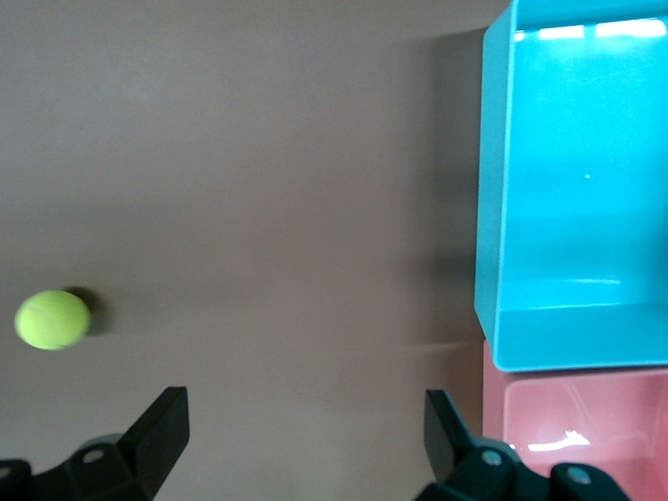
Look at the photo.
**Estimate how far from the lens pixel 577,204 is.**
around 42.2cm

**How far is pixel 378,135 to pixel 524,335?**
around 25.5cm

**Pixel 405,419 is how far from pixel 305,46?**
around 44.8cm

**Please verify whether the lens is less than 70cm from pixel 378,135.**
yes

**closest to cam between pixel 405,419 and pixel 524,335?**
pixel 524,335

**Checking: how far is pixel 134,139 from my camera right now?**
around 41.3cm

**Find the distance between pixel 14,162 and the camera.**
around 42.4cm

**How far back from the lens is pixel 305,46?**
around 38.1cm

